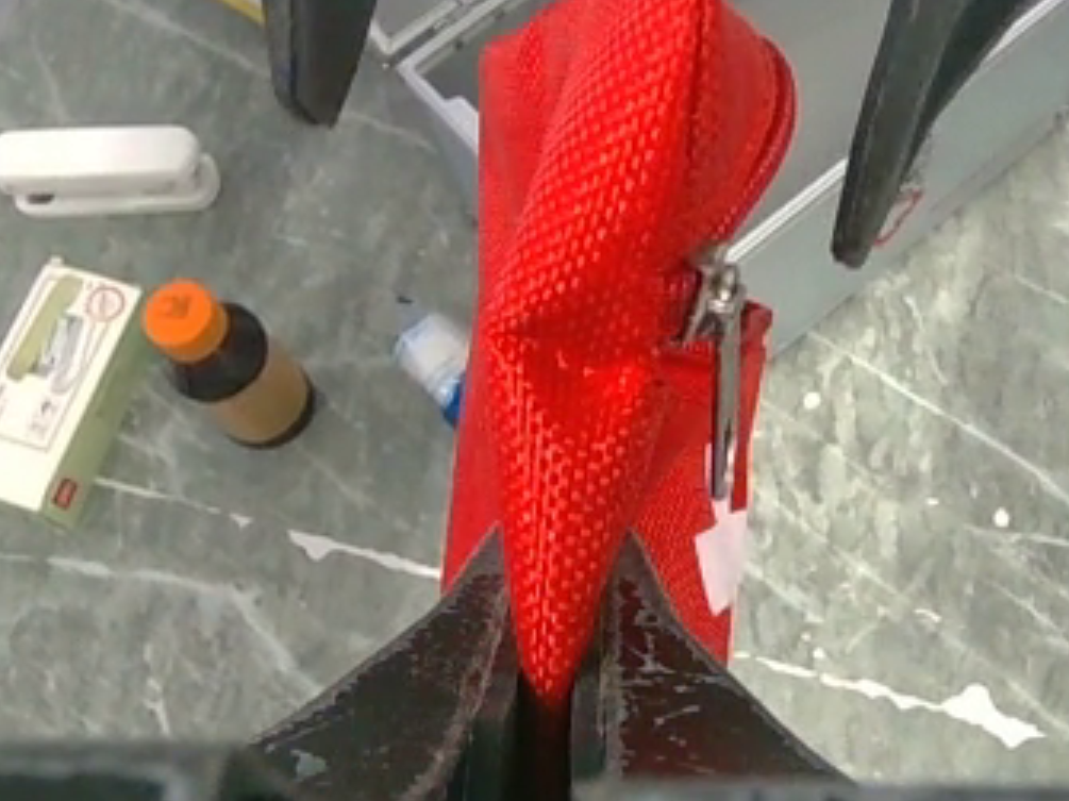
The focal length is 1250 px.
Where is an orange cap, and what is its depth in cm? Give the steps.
Position in the image: (180, 314)
Endpoints: (185, 282), (185, 362)
Apparent size = 362 - 282 = 80 px
Actual size: about 3.2 cm
Depth = focal length * actual size / apparent size = 1250 * 3.2 / 80 = 50.0 cm
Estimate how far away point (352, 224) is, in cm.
61.2
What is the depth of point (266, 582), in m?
0.547
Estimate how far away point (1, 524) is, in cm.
57.1
